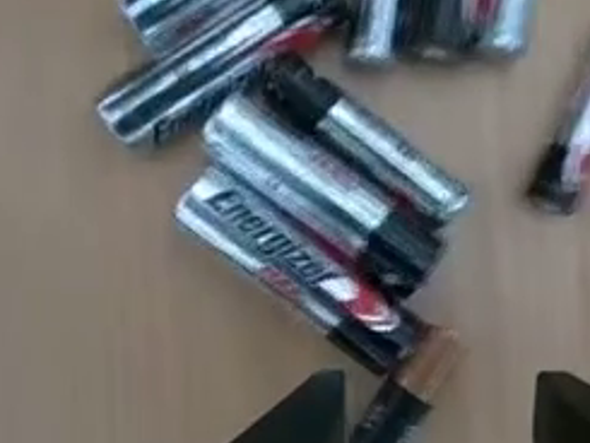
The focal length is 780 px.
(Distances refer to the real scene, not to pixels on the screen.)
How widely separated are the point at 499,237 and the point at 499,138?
0.02 metres

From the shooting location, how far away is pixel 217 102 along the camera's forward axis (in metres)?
0.15

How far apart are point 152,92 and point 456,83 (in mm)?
59

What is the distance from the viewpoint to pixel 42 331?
0.15 m

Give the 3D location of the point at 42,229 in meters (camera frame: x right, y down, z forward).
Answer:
(-0.048, 0.002, 0.155)

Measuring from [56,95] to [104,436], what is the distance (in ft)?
0.22

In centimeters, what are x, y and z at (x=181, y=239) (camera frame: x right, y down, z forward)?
(-2.2, 0.4, 15.5)

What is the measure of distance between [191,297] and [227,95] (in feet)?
0.13

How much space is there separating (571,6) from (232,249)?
0.09m

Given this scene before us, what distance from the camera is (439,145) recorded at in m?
0.15

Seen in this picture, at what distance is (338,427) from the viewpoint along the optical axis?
8.5 cm

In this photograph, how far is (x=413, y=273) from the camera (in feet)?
0.46

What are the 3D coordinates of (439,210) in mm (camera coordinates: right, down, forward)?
(28, -2, 147)

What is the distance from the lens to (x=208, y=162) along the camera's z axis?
15.5 centimetres

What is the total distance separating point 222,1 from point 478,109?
5.4cm

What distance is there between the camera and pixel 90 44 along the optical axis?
0.516ft

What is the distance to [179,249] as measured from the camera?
0.15m

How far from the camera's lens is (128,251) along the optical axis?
0.15 m
